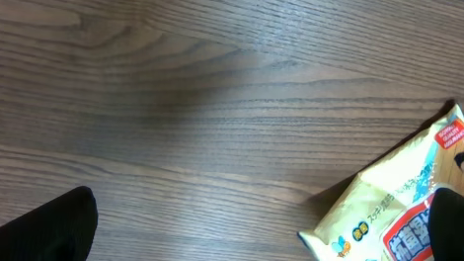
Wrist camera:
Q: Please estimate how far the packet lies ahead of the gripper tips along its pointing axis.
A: Still 154 millimeters.
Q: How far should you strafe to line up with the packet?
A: It's 113 millimeters to the right.
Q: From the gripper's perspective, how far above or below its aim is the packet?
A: Jog 198 millimeters down.
